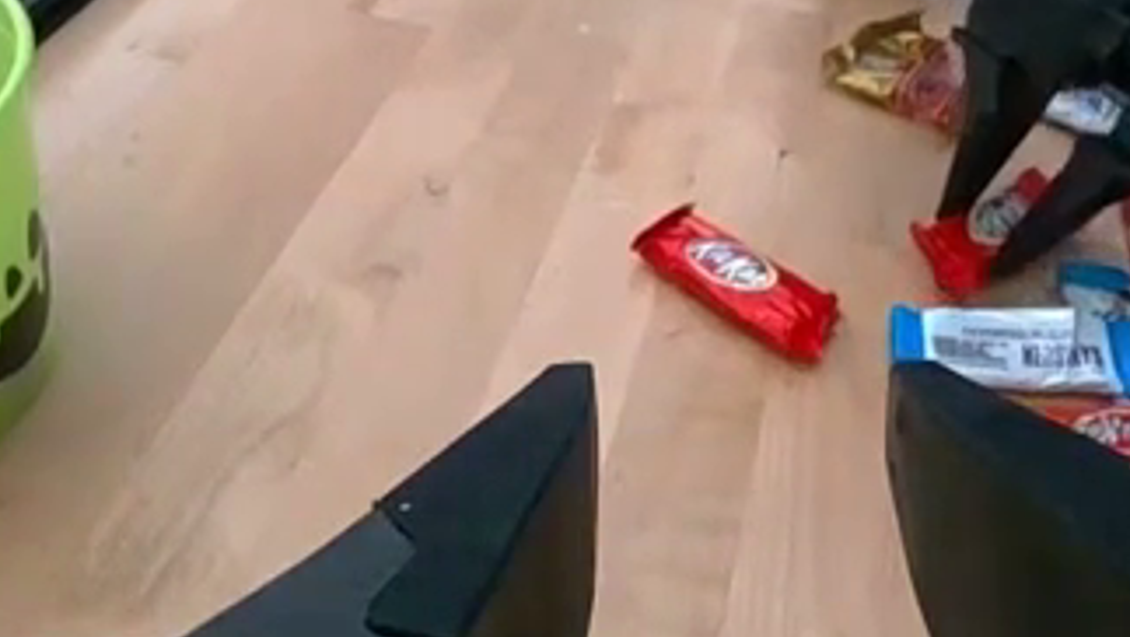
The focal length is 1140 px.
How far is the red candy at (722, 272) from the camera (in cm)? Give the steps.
Physical span ≈ 8.1 cm
Endpoints: (649, 228), (829, 338)
Span in pixels = sqrt((829 - 649)^2 + (338 - 228)^2) = 211 px
Depth = focal length * physical span / span in pixels = 1140 * 8.1 / 211 = 43.8 cm
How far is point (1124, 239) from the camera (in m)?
0.48
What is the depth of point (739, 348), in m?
0.42
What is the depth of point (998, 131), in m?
0.43
